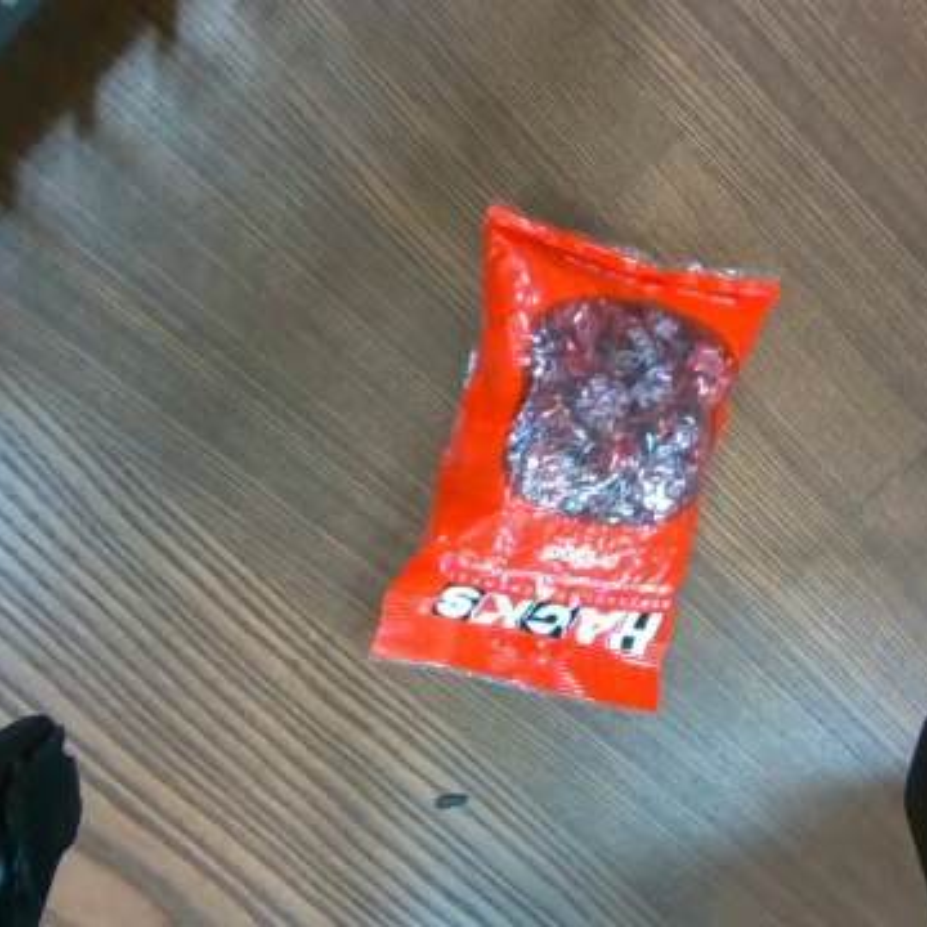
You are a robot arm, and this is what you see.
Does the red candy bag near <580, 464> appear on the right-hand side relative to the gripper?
Yes.
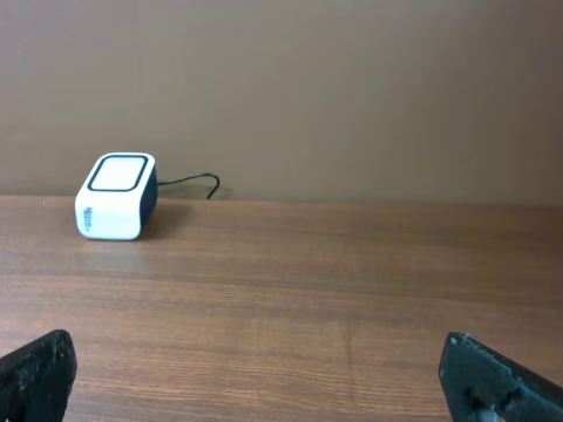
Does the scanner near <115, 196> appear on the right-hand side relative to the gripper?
No.
